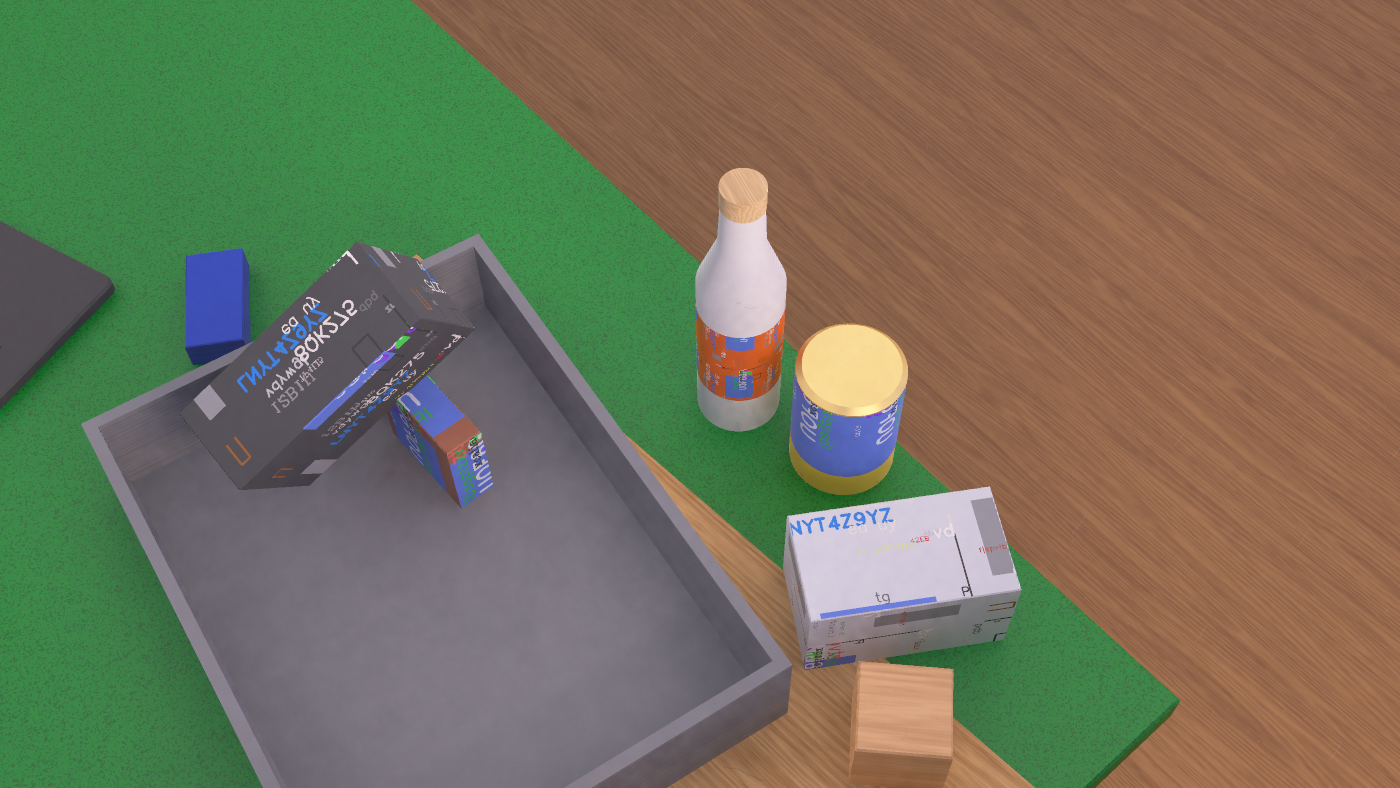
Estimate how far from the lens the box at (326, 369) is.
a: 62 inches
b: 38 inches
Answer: b
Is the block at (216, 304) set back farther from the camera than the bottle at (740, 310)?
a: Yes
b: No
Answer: a
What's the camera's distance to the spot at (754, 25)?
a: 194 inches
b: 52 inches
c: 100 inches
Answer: c
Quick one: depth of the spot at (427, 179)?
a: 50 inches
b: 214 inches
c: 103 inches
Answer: a
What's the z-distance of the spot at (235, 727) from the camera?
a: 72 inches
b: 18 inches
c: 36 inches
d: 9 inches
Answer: c
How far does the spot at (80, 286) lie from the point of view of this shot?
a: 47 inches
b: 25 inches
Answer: a
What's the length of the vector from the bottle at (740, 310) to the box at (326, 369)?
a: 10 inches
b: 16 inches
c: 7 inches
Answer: a
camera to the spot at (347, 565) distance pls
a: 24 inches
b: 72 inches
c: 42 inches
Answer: c
